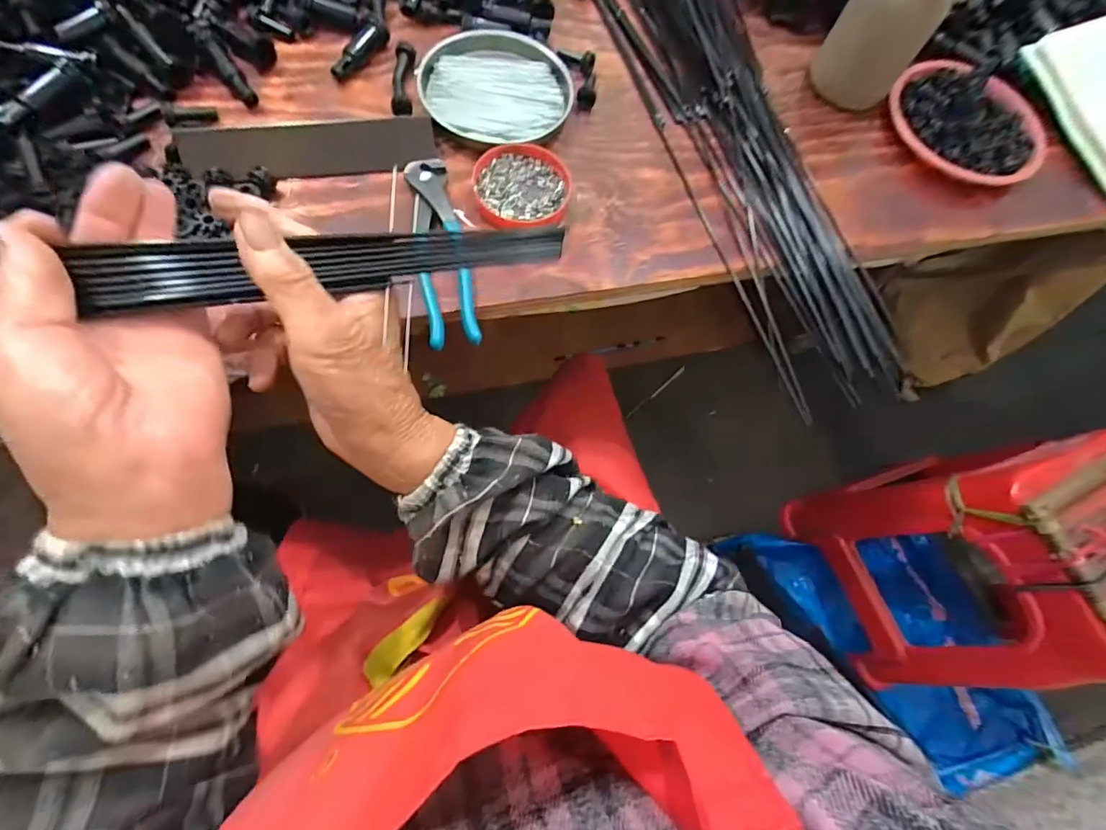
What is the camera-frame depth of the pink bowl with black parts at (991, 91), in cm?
51.6
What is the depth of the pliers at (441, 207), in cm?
38.6
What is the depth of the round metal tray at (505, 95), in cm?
46.0
